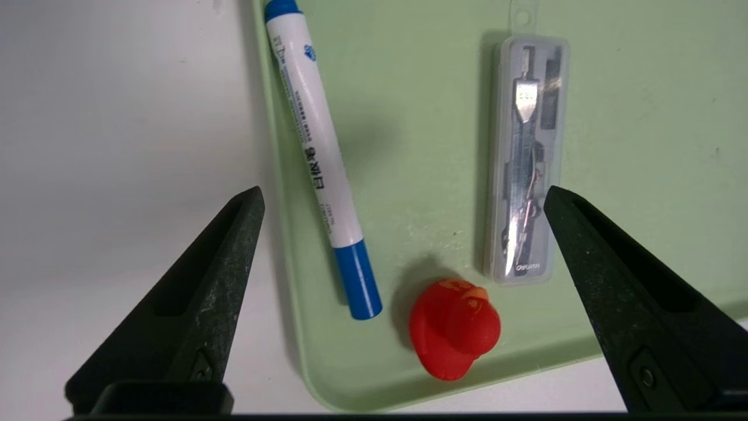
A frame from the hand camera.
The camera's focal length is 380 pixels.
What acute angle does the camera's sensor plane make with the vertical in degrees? around 72°
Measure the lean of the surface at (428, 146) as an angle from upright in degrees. around 90°
